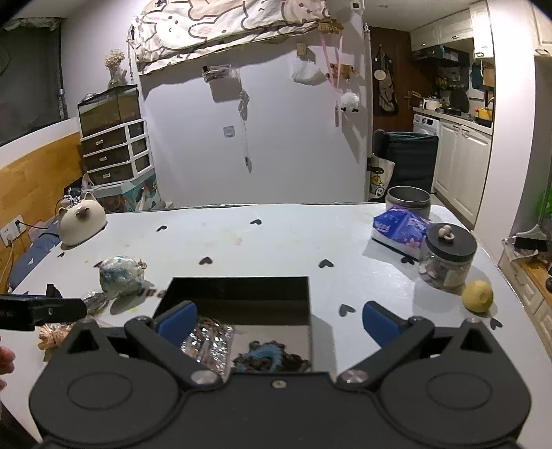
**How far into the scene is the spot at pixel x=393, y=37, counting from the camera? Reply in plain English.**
In this image, the depth of the spot at pixel x=393, y=37 is roughly 225.1 cm.

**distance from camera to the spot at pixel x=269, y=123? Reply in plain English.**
The spot at pixel x=269, y=123 sits 115.0 cm from the camera.

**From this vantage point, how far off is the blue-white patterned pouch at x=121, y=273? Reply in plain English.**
The camera is separated from the blue-white patterned pouch at x=121, y=273 by 39.0 cm.

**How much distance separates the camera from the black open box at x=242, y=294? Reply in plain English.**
The distance from the camera to the black open box at x=242, y=294 is 36.3 cm.

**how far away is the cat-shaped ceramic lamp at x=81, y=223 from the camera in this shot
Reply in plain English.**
The distance from the camera to the cat-shaped ceramic lamp at x=81, y=223 is 60.0 cm.

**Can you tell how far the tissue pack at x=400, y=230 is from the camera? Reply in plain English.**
The distance between the camera and the tissue pack at x=400, y=230 comes out to 46.1 cm.

